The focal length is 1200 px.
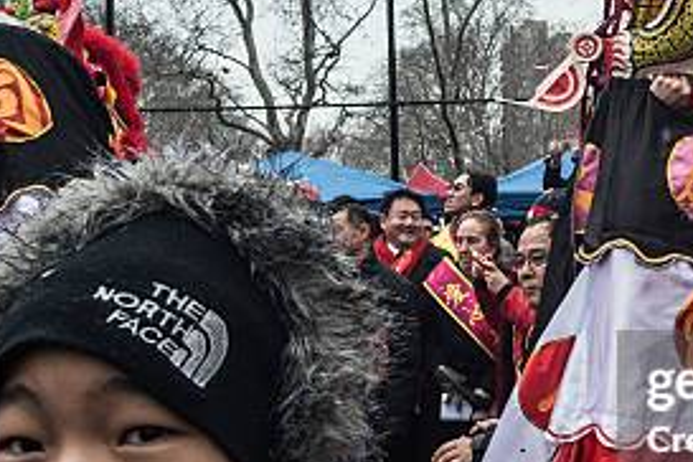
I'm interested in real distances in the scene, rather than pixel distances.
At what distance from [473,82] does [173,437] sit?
73.7 feet

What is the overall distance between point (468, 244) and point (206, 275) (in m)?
4.56

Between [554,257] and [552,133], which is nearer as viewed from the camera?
[554,257]

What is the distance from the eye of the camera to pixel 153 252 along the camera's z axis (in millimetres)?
1499

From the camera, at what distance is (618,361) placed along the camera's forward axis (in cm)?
351

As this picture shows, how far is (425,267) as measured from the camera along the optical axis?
5969mm

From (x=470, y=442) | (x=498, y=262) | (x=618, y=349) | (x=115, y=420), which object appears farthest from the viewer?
(x=498, y=262)

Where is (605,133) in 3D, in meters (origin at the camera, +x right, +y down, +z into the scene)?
(0.85, -0.32, 3.90)

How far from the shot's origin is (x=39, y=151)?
3.43 m

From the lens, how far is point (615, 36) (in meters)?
3.99

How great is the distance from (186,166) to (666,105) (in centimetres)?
245

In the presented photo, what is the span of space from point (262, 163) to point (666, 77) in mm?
2264

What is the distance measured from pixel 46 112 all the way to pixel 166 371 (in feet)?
7.46

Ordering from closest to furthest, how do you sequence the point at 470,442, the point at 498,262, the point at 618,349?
the point at 618,349 → the point at 470,442 → the point at 498,262

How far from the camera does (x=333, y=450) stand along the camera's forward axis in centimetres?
152

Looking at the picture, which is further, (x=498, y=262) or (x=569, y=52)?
(x=498, y=262)

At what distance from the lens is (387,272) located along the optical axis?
5.42 m

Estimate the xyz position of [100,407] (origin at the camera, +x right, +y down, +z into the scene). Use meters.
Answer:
(-0.28, 0.20, 1.40)

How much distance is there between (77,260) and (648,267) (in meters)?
2.38

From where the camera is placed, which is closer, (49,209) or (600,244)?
(49,209)

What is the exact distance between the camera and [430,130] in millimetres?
20670

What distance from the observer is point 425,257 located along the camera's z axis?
19.8 feet

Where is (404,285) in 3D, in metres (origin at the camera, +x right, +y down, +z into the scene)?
(0.27, 0.25, 5.55)
